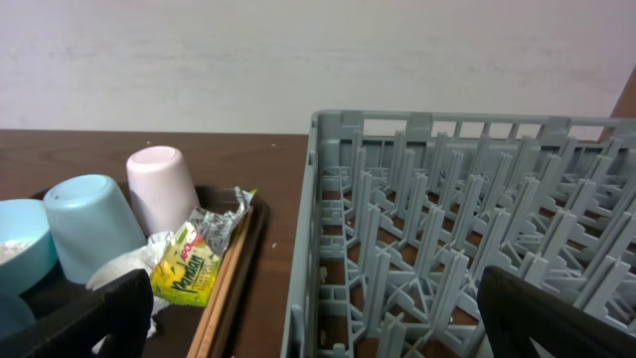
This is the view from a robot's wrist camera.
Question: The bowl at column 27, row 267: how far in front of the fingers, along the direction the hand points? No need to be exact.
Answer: approx. 6 inches

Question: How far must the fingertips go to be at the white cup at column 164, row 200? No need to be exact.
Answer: approx. 11 inches

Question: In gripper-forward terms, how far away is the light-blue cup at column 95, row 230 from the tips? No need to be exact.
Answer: approx. 6 inches

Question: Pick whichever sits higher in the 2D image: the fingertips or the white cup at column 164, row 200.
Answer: the white cup at column 164, row 200

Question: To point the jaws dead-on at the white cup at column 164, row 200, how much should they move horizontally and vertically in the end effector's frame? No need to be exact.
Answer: left: 6 inches and down: 4 inches

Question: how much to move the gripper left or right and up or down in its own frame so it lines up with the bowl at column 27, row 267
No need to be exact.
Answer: left: 10 inches and down: 4 inches

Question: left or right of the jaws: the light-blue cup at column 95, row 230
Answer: left

